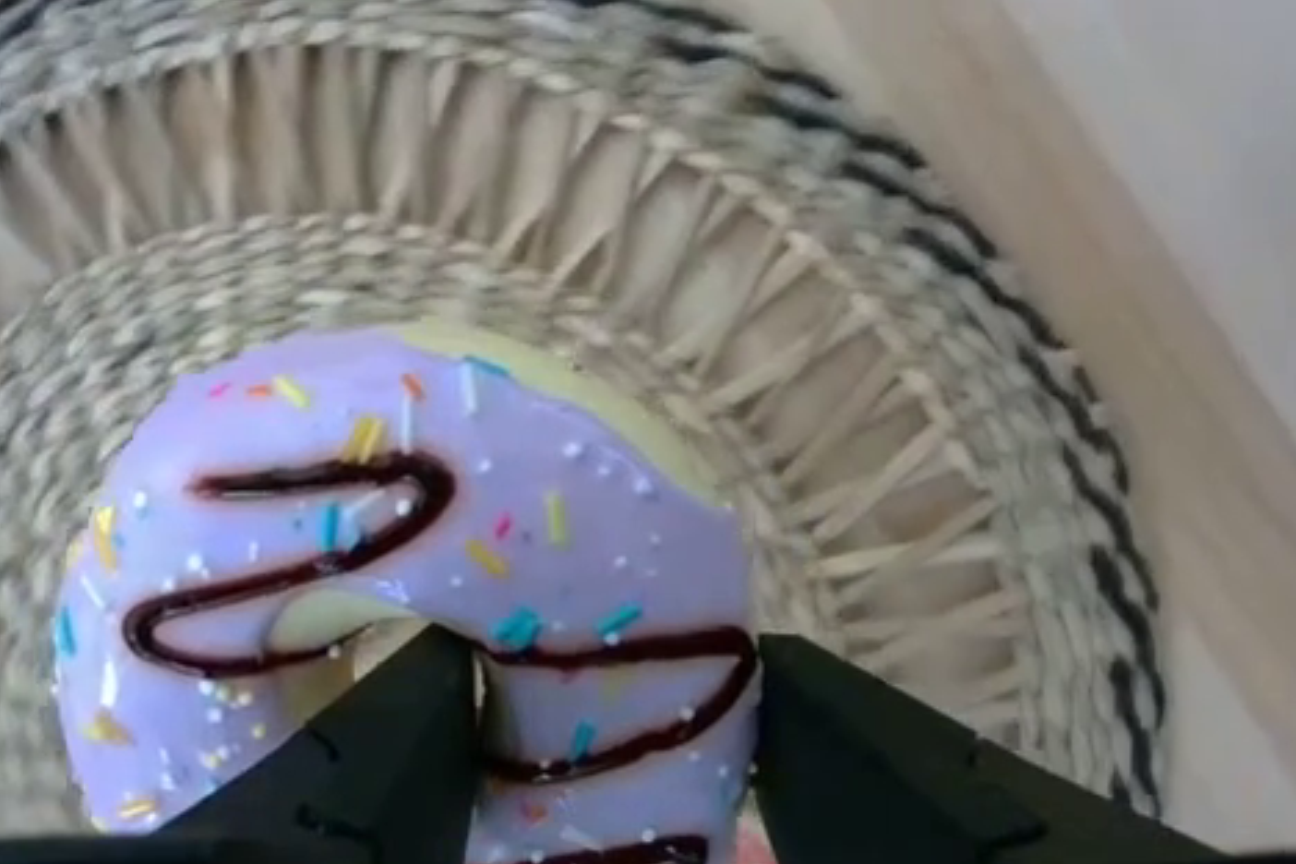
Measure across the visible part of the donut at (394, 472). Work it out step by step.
True size ≈ 7.4 cm
Edges: (100, 490), (747, 781)
Size in the image = √((747 − 100)² + (781 − 490)²) = 709 px
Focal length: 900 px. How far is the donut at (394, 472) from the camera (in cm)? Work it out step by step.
Distance = focal length × true size / size in the image = 900 × 7.4 / 709 = 9.4 cm
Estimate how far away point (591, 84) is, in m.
0.185
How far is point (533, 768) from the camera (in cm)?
9.1
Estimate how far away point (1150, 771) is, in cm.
18.1
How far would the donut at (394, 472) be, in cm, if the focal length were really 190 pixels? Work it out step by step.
Distance = focal length × true size / size in the image = 190 × 7.4 / 709 = 2.0 cm
